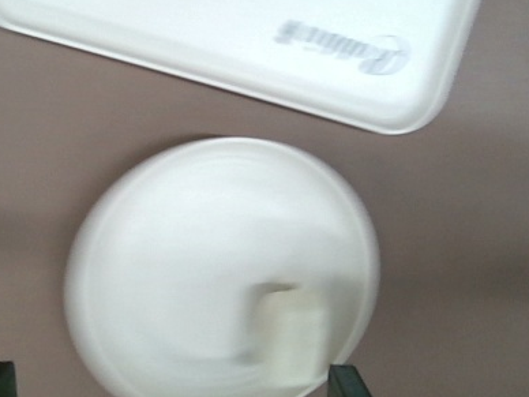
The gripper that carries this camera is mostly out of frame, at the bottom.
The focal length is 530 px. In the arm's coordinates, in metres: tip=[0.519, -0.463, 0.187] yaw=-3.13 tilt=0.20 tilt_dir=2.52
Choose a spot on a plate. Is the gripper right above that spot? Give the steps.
Plate: at (173, 272)
Where the gripper would land: (141, 234)
Offset right in the picture ≈ 0.021 m
Offset up in the picture ≈ -0.028 m
Picture right, in the arm's axes = (cos(yaw), sin(yaw)) = (cos(-3.13), sin(-3.13)) = (-1.000, -0.012)
Picture up, in the arm's axes = (-sin(yaw), cos(yaw)) = (0.012, -1.000)
Move = offset right * picture right + offset up * picture up = 0.021 * (-1.000, -0.012) + (-0.028) * (0.012, -1.000) = (-0.021, 0.028) m
Goal = tip + move = (0.519, -0.463) + (-0.021, 0.028) = (0.498, -0.435) m
Length of the move = sqrt((-0.021)^2 + 0.028^2) = 0.035 m
Lined up (within 0.02 m)? 0.035 >= 0.02, so no
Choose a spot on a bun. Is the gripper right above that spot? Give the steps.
Bun: at (296, 333)
Where the gripper would land: (141, 234)
Offset right in the picture ≈ 0.099 m
Offset up in the picture ≈ -0.069 m
Picture right, in the arm's axes = (cos(yaw), sin(yaw)) = (cos(-3.13), sin(-3.13)) = (-1.000, -0.012)
Picture up, in the arm's axes = (-sin(yaw), cos(yaw)) = (0.012, -1.000)
Move = offset right * picture right + offset up * picture up = 0.099 * (-1.000, -0.012) + (-0.069) * (0.012, -1.000) = (-0.100, 0.068) m
Goal = tip + move = (0.519, -0.463) + (-0.100, 0.068) = (0.419, -0.395) m
Length of the move = sqrt((-0.100)^2 + 0.068^2) = 0.121 m
Lined up (within 0.02 m)? 0.121 >= 0.02, so no
